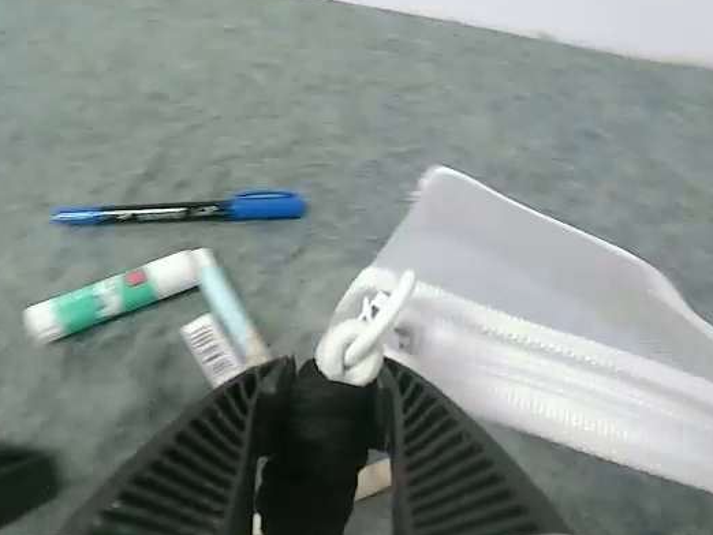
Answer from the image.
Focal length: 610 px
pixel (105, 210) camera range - 38.2cm
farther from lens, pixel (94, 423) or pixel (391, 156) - pixel (391, 156)
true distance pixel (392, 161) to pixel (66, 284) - 21.9cm
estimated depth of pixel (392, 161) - 42.3cm
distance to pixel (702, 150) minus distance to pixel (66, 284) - 8.6cm
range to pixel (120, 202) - 39.6cm
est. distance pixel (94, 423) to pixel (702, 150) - 43.8cm
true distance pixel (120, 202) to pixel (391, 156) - 18.1cm
